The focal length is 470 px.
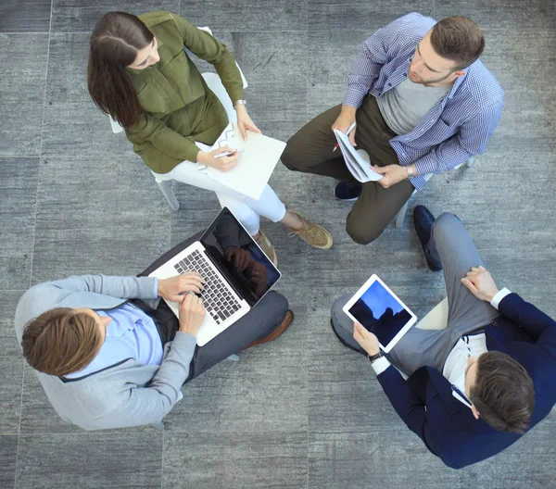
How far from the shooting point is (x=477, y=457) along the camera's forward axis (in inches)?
58.2

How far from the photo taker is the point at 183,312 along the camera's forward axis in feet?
5.46

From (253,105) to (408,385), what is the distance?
1528 mm

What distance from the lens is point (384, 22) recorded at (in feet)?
7.97

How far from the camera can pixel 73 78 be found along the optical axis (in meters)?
2.44

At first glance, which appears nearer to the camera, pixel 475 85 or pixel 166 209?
pixel 475 85

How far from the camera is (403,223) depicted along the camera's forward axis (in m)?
2.29

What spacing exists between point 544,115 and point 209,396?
212 cm

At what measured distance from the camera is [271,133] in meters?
2.38

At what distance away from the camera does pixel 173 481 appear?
2086 millimetres

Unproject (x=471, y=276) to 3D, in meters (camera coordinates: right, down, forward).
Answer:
(0.71, 0.12, 1.73)

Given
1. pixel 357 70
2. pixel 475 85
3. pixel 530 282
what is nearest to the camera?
pixel 475 85

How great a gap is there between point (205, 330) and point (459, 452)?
0.93 metres

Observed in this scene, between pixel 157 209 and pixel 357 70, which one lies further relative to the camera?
pixel 157 209

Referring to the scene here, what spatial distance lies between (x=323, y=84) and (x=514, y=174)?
1.04 meters

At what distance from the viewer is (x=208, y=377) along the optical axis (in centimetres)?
216

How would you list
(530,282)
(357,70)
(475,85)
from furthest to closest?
(530,282) → (357,70) → (475,85)

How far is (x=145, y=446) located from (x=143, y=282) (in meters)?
0.89

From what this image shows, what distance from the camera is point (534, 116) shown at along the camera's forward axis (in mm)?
2348

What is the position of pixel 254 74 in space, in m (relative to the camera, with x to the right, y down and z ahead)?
(-0.12, -0.87, 2.41)

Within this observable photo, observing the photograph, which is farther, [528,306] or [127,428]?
[127,428]

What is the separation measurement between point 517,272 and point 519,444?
76 centimetres

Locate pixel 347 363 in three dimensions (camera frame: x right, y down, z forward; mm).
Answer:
(316, 546, 2160)
